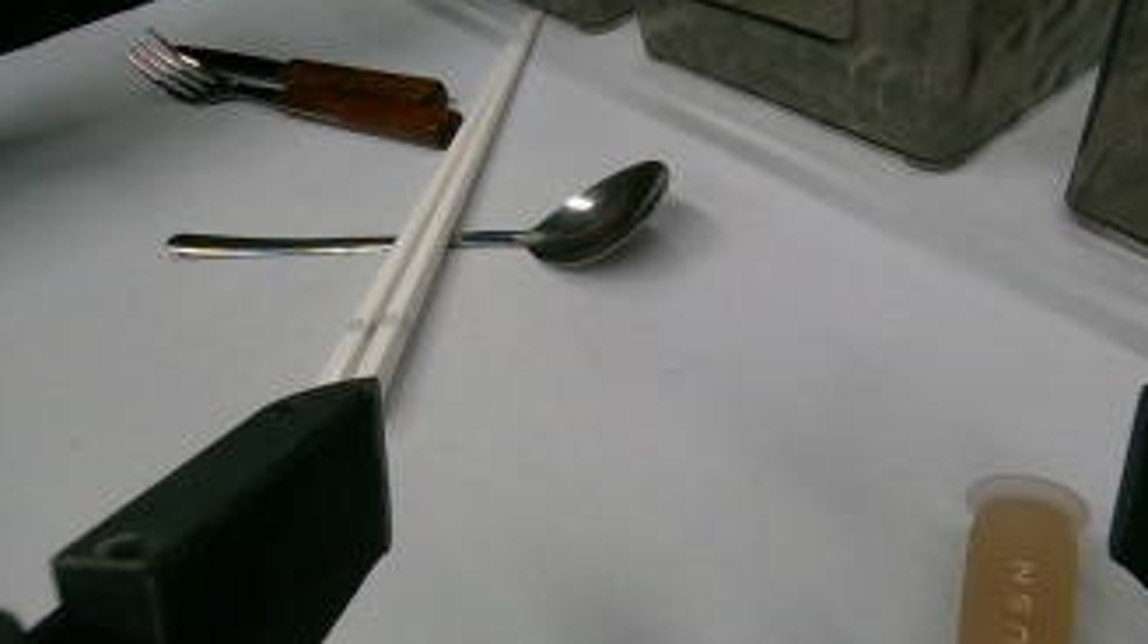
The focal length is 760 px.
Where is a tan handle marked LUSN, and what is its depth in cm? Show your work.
Position in the image: (1013, 624)
Edges: (962, 619), (1073, 627)
Apparent size = √((1073 − 962)² + (627 − 619)²) = 111 px
True size ≈ 1.7 cm
Distance = focal length × true size ÷ apparent size = 760 × 1.7 ÷ 111 = 11.6 cm
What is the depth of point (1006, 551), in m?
0.130
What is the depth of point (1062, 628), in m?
0.121
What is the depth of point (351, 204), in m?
0.270
